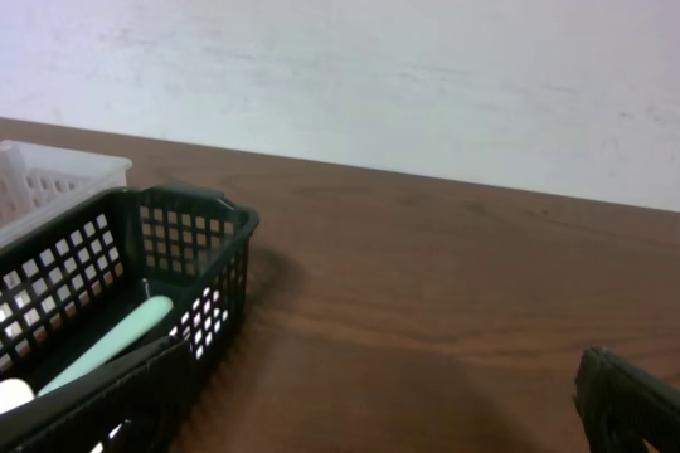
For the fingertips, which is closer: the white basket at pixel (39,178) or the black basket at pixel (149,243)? the black basket
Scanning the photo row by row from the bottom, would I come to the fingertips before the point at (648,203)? yes
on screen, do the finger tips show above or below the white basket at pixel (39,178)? below
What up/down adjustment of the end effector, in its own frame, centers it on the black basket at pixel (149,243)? 3.3 inches down
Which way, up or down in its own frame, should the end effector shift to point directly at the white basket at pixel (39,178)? down
